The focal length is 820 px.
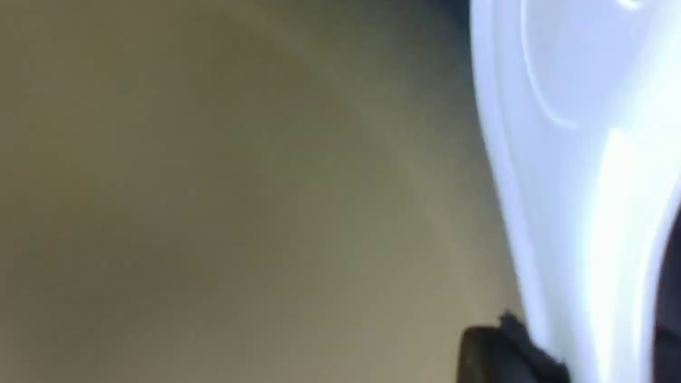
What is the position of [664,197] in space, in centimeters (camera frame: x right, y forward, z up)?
(4.7, 12.6, -0.1)

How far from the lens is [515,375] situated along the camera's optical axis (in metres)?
0.099

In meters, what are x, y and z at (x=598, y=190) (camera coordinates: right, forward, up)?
(0.038, 0.125, 0.000)

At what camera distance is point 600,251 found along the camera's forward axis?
12.1 centimetres

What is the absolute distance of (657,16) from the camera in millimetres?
129

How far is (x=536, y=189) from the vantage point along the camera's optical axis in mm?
126

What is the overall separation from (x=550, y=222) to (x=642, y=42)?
0.032 metres

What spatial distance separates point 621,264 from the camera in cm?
12.0

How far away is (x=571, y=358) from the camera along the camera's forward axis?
0.367ft

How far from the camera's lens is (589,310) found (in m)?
0.116

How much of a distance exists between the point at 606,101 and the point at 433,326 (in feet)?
0.329

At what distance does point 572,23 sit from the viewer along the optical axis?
0.429ft

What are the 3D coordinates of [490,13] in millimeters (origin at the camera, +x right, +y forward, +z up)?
(23, 128, 27)

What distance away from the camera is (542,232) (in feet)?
0.406
